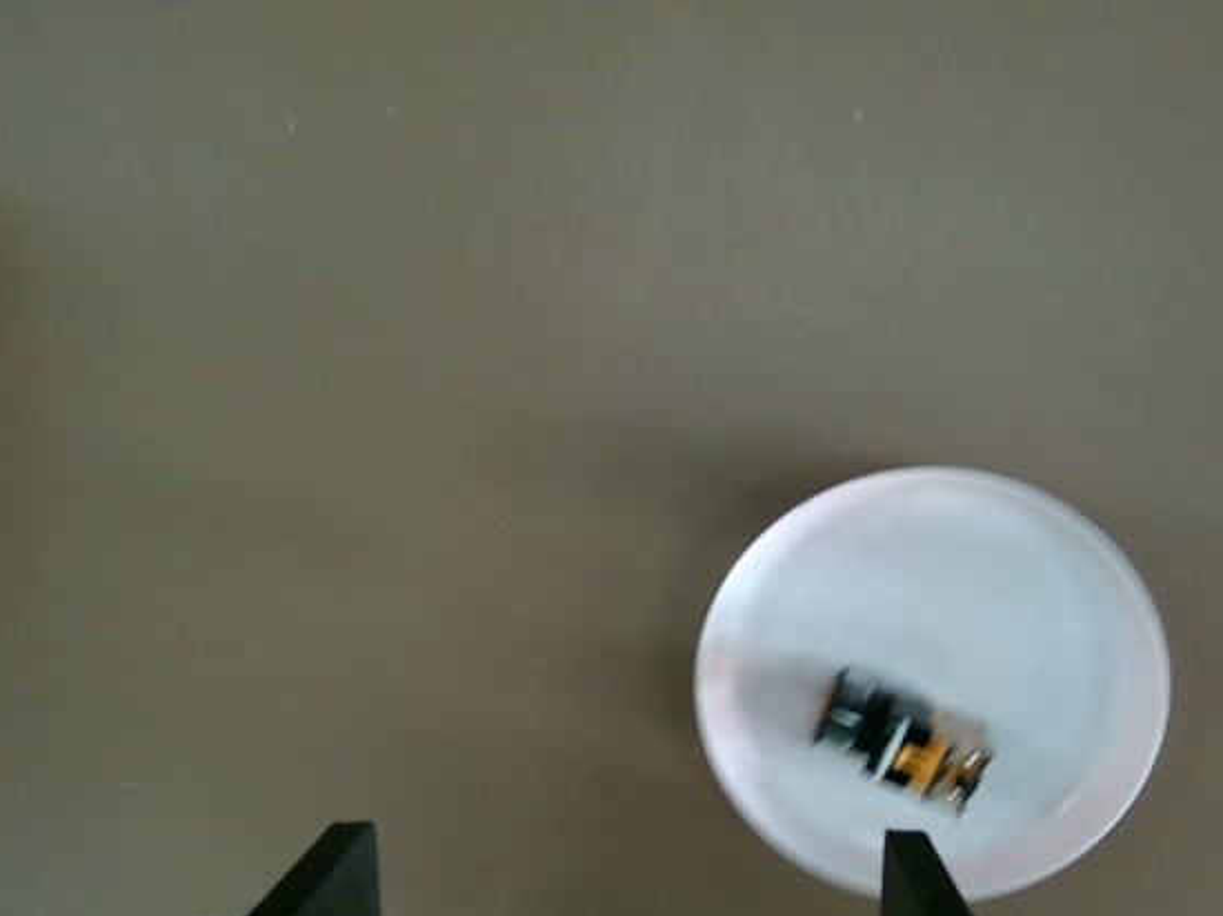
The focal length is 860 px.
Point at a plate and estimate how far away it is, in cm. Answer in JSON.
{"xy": [952, 583], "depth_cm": 35.0}
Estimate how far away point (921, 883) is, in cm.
12.7
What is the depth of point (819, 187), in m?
0.334
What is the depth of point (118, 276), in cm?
39.8
